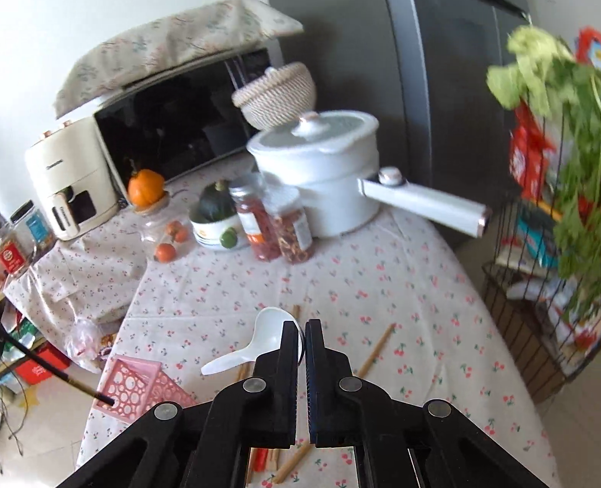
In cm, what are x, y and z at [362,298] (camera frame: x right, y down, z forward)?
(8.7, 7.6, 38.5)

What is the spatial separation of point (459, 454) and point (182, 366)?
0.386 metres

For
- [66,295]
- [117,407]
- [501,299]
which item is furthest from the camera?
[66,295]

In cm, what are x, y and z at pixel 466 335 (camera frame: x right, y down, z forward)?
(20.4, 11.2, 29.0)

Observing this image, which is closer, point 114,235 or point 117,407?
point 117,407

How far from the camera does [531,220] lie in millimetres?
328

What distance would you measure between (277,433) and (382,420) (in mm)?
28

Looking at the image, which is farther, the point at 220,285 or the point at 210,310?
the point at 220,285

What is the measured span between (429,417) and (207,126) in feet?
2.279

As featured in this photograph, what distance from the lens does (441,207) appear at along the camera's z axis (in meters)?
0.344

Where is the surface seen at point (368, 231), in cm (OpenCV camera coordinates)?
(12.4, -2.3, 49.9)

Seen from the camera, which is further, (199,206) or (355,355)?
(199,206)

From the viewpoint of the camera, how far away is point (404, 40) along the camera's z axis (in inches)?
17.38

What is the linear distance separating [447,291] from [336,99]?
0.624 meters

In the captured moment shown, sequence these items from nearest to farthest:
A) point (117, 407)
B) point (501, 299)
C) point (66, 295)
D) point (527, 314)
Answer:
1. point (117, 407)
2. point (527, 314)
3. point (501, 299)
4. point (66, 295)

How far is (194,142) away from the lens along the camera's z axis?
2.022 ft

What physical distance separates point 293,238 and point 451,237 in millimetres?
571

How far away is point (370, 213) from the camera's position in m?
0.498

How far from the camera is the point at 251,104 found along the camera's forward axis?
0.493 metres

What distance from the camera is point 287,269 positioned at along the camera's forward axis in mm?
467

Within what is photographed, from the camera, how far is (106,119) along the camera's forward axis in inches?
18.45

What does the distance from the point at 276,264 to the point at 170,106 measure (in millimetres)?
438

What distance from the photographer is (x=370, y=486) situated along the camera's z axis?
0.041 m
